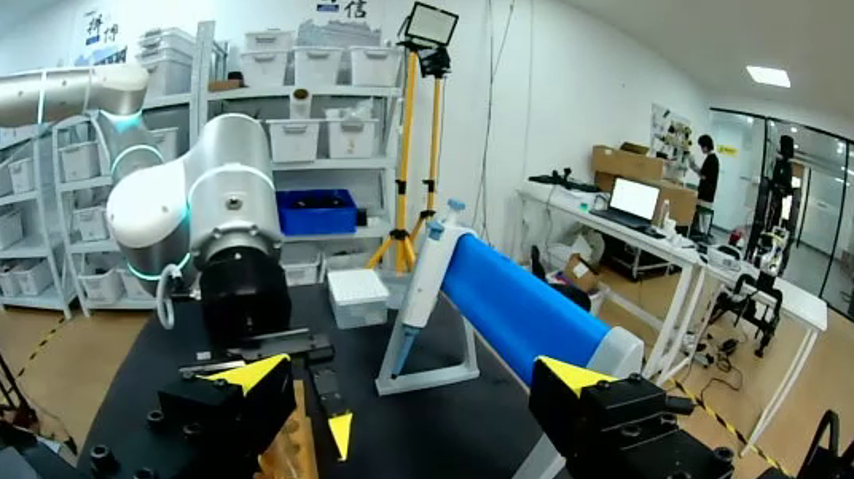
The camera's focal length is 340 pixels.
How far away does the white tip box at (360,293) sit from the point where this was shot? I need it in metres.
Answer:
It's roughly 0.640 m from the lens.
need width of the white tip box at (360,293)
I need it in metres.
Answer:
I'd say 0.110 m.
